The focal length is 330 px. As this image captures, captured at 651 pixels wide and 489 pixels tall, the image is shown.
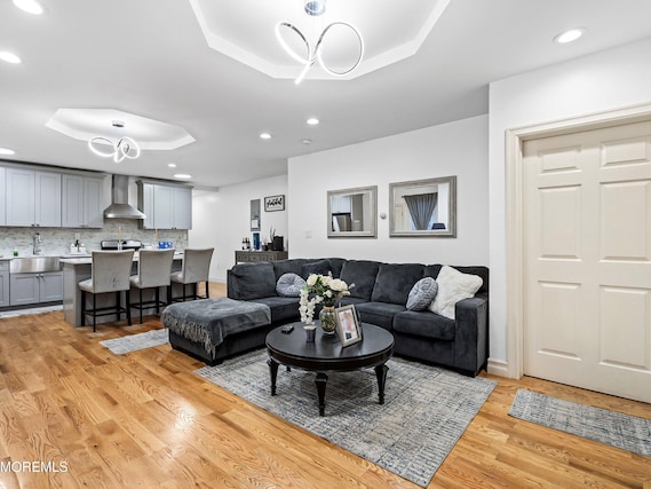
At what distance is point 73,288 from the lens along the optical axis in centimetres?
451

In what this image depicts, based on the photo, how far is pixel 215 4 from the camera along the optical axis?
82.5 inches

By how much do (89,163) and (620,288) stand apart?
741 centimetres

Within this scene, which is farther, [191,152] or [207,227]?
[207,227]

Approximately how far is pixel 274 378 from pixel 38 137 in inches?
181

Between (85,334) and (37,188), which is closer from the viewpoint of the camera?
(85,334)

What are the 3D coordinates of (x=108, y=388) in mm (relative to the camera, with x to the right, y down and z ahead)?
(-1769, 1172, 2663)

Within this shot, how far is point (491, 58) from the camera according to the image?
8.45ft

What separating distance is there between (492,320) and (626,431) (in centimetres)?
110

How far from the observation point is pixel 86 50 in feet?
7.81

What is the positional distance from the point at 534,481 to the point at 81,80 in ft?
13.9

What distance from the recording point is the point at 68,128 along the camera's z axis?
430 centimetres

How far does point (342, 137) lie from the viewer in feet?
14.8

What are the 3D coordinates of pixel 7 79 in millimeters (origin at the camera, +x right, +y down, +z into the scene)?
(-2720, -1408, 2786)

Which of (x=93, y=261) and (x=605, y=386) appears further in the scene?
(x=93, y=261)

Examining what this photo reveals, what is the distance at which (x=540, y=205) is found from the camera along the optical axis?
286 cm

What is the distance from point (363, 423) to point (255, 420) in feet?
2.35

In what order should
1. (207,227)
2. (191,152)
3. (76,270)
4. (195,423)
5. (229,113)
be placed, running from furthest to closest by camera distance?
(207,227) → (191,152) → (76,270) → (229,113) → (195,423)

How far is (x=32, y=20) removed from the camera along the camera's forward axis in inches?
80.5

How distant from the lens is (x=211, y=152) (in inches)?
207

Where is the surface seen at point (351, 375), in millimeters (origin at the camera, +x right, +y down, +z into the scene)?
(226, 1132, 2877)

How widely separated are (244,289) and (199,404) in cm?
164

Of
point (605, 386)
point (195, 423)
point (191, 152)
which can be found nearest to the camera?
point (195, 423)
